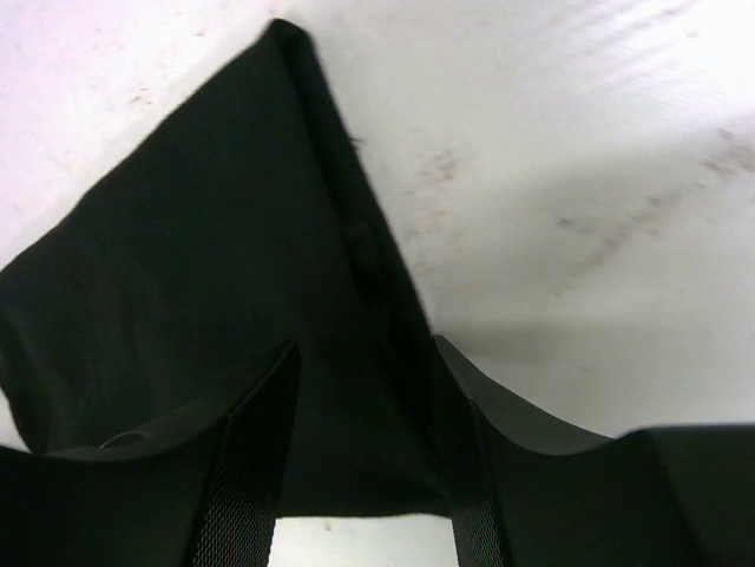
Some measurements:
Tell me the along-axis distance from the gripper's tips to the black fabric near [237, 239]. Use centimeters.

5.3 cm

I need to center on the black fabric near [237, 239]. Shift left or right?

left

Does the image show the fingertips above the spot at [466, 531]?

yes

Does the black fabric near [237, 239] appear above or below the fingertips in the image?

above

